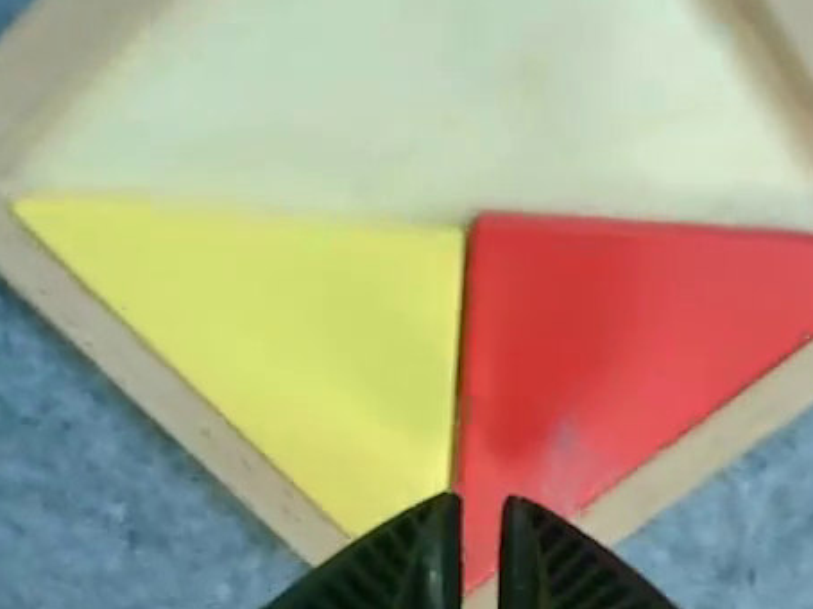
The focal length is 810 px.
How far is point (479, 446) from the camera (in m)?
0.132
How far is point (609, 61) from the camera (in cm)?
12.0
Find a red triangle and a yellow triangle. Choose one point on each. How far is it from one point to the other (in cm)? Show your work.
Red triangle: at (611, 332), depth: about 12.6 cm
Yellow triangle: at (312, 326), depth: about 12.6 cm
Gap in the image plane: about 4.7 cm
Depth gap = 12.6 - 12.6 = 0.0 cm
Distance = sqrt(gap in the image plane^2 + depth gap^2) = sqrt(4.7^2 + 0.0^2) = 4.7 cm
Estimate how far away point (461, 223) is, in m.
0.128
